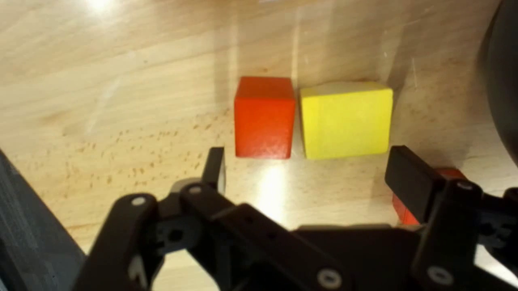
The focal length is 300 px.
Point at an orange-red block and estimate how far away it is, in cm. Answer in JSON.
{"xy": [265, 98], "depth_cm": 13.3}
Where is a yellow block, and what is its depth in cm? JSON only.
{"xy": [346, 106], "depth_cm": 13.1}
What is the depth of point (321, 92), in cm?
13.6
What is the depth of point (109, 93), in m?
0.167
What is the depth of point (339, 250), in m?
0.084
